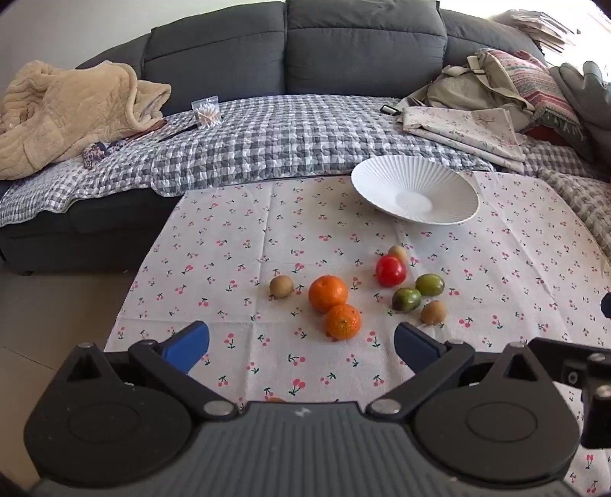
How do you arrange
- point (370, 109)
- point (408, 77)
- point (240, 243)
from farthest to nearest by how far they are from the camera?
1. point (408, 77)
2. point (370, 109)
3. point (240, 243)

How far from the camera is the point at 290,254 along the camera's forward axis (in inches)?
15.34

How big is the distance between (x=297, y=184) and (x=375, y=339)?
1.084ft

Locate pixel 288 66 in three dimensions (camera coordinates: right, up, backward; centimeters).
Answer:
(-4.7, 69.2, -86.5)

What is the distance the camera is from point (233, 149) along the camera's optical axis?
0.54 m

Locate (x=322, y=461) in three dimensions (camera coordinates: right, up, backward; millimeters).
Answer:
(4, -39, -44)

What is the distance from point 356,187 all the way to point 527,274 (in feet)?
0.96

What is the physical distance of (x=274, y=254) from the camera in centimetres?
39.1

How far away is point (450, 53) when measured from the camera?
2.467ft

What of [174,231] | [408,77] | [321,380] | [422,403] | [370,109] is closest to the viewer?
[422,403]

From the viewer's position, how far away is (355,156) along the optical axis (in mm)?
522

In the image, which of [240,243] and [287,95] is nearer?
[240,243]

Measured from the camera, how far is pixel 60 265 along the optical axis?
78.4cm

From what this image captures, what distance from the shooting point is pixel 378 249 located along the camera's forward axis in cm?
37.9

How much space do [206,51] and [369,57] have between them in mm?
602

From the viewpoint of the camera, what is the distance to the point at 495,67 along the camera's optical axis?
58.0cm

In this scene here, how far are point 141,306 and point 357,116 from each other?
24.66 inches

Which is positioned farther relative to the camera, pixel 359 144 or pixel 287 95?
pixel 287 95

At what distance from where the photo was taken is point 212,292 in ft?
1.14

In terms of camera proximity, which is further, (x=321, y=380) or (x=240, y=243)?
(x=240, y=243)

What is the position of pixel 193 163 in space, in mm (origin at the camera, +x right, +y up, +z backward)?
(-227, 196, -545)

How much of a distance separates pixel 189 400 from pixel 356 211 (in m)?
0.41

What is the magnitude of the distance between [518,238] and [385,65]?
2.467ft
